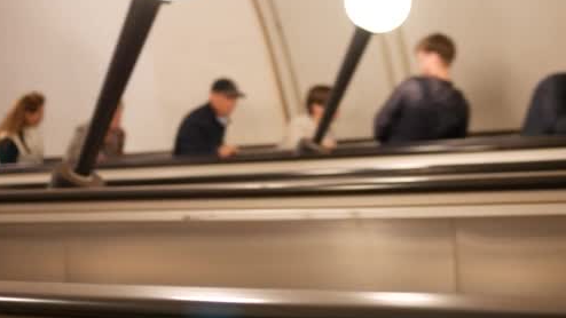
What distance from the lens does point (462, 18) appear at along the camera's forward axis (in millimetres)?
6450

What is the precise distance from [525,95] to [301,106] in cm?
288

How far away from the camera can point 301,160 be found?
302 cm

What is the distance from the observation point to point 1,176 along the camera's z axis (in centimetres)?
409

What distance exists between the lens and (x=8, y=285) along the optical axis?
1133 mm

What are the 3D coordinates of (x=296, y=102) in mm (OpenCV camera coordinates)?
(181, -776, 7896)

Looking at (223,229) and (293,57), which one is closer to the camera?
(223,229)

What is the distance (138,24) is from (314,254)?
107cm

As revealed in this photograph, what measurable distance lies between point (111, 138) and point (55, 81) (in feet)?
16.2

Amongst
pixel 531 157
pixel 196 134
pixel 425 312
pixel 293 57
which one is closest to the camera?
pixel 425 312

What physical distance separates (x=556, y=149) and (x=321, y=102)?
2.49m

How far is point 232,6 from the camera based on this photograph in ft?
25.2

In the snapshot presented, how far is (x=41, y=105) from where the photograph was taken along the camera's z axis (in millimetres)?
5016

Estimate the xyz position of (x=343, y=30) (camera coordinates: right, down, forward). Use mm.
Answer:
(749, -1604, 7180)

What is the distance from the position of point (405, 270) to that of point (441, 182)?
0.55 meters

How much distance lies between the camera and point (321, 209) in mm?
1995

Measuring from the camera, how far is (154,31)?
8.22 m

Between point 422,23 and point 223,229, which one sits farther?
point 422,23

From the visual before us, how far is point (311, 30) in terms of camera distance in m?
7.41

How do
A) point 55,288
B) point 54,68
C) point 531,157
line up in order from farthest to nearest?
point 54,68 → point 531,157 → point 55,288

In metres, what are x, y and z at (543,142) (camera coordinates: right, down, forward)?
(1.22, -0.08, 2.66)

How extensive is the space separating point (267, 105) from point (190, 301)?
23.7 feet

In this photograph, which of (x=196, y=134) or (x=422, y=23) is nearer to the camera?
(x=196, y=134)
